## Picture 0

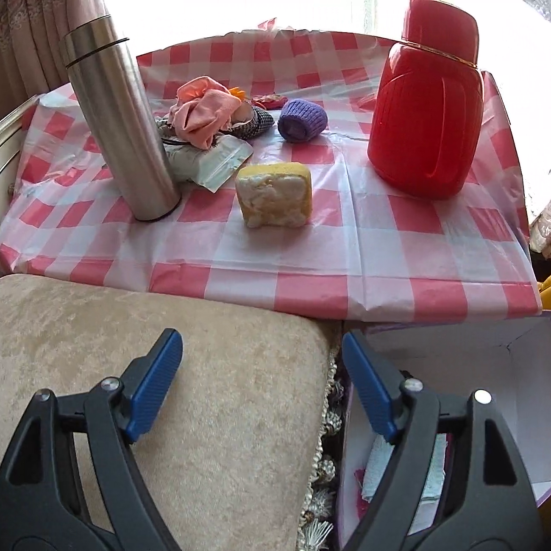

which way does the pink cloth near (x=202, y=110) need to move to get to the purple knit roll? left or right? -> Right
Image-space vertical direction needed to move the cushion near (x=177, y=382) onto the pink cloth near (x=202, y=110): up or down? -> Up
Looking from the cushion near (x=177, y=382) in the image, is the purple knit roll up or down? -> Up
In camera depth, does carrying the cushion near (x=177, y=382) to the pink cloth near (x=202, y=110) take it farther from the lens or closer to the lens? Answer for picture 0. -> Farther
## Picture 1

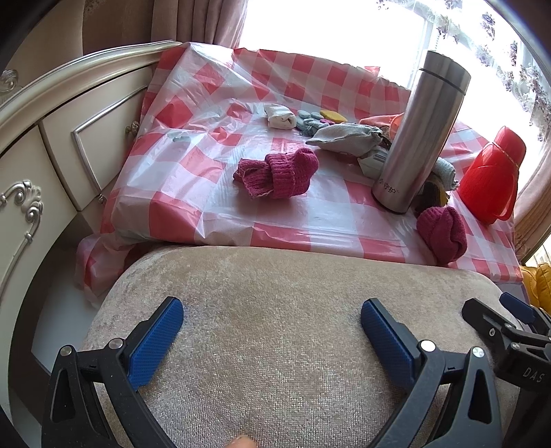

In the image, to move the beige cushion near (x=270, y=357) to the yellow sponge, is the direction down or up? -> Up
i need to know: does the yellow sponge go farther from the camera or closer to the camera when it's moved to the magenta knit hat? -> Closer
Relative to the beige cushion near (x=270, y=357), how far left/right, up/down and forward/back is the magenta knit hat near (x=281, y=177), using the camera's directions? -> Right by 0.011 metres, up by 0.122 metres, forward by 0.117 metres
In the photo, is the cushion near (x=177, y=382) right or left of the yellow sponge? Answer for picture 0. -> Left
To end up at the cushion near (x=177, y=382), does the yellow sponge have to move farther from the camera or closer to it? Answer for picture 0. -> Closer
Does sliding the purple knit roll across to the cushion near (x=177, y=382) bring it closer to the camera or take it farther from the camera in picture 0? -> Closer
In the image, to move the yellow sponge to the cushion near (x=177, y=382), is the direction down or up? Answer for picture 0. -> Down
